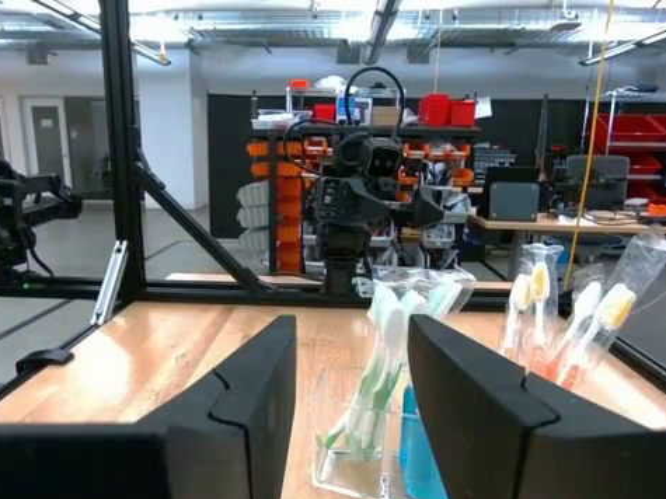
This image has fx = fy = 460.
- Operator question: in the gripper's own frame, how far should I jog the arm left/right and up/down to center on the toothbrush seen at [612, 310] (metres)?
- Right by 0.203 metres, down by 0.093 metres
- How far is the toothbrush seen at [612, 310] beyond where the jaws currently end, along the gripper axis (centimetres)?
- About 18.9 centimetres
